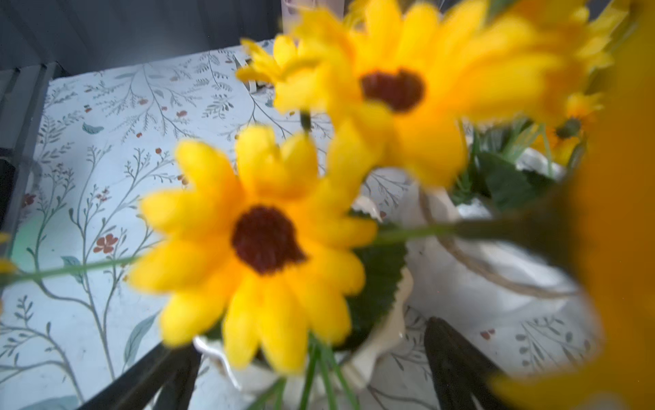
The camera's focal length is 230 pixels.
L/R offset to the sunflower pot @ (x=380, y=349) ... right: 20 mm
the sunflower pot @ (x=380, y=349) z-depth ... 73 mm
